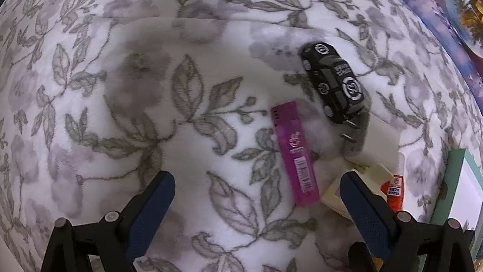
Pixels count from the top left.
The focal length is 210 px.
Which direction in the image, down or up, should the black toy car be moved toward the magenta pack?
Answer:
down
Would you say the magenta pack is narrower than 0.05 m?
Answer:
yep
